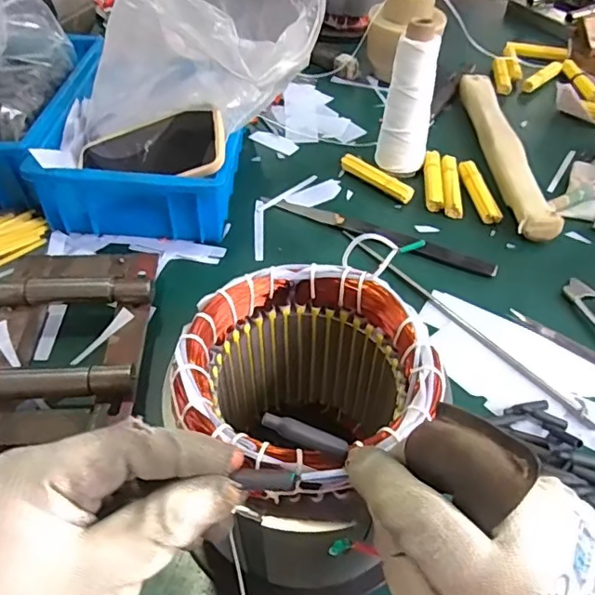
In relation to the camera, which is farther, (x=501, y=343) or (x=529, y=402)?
(x=501, y=343)

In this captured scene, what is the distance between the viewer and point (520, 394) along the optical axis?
463 millimetres

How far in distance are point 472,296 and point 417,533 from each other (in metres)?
0.396

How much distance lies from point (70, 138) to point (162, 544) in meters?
0.515

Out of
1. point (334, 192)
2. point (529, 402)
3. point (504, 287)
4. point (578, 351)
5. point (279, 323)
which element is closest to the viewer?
point (279, 323)

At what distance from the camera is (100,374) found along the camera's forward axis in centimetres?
40.8

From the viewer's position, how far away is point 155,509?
0.202 m

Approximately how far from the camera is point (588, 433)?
0.444 m

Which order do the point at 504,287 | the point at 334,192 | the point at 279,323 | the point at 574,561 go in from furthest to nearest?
the point at 334,192 → the point at 504,287 → the point at 279,323 → the point at 574,561

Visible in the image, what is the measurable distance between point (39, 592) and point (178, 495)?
0.054 metres

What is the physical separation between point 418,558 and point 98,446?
0.395 feet

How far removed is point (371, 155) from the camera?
69.9 centimetres

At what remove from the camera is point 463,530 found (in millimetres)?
184

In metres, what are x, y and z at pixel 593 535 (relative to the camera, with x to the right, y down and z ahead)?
(0.109, 0.087, 0.199)

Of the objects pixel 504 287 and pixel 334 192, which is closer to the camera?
pixel 504 287

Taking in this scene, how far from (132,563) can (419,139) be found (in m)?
0.587

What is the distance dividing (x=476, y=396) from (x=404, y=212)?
0.248 metres

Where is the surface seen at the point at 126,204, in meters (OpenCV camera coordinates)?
(-0.175, -0.096, 0.555)

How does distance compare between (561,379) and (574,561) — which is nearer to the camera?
(574,561)

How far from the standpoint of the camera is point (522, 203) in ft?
1.944

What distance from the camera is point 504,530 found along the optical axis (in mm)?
185

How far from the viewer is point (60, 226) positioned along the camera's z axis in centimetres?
57.7

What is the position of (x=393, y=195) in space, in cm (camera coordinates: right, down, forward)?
(11.4, -12.1, 63.9)
